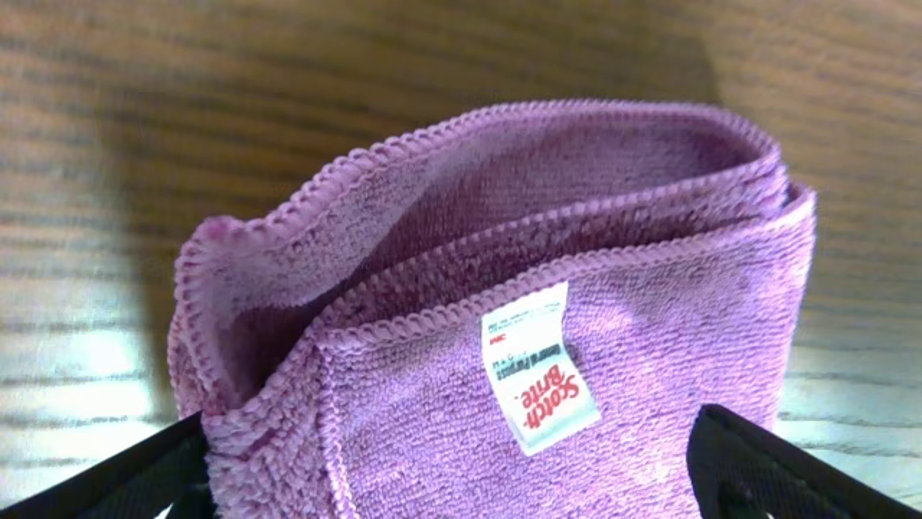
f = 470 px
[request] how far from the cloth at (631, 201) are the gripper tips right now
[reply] Roughly 63mm.
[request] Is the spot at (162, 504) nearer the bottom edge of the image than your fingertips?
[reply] Yes.
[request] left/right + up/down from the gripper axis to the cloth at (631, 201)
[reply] 40mm to the right; 37mm up.
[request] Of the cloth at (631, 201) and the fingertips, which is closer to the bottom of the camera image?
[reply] The fingertips.
